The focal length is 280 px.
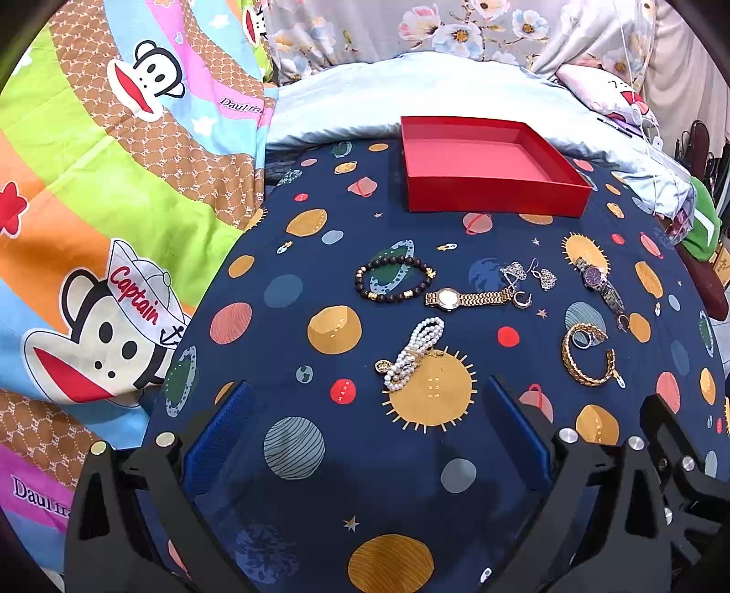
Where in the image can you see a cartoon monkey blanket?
[114,205]

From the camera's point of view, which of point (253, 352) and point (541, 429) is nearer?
point (541, 429)

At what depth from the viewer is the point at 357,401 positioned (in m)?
0.20

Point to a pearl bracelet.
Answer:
[413,354]

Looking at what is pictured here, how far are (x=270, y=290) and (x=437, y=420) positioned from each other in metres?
0.20

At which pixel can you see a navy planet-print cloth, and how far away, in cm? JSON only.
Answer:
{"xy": [320, 256], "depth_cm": 29.2}

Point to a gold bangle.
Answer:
(589,356)

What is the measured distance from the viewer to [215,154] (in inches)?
16.72

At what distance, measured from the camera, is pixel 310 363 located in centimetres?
21.8

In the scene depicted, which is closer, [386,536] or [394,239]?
[386,536]

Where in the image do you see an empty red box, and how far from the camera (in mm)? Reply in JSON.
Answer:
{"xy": [493, 169], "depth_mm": 366}

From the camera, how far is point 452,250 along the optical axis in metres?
0.27

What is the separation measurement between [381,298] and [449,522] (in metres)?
0.19

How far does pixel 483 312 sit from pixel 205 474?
0.744 ft

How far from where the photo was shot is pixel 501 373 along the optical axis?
19.2 centimetres

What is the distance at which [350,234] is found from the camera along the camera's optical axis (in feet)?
1.01

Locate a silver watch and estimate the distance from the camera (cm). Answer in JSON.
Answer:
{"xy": [602, 283], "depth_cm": 20.8}

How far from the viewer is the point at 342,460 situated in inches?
6.64

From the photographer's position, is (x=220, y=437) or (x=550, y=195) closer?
(x=220, y=437)

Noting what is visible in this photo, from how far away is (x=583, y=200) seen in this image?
260 millimetres

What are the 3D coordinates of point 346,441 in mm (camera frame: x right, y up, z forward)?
(-13, -101, 177)

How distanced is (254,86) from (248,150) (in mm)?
327

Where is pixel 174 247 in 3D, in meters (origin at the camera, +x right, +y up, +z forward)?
(-0.253, 0.066, 0.307)
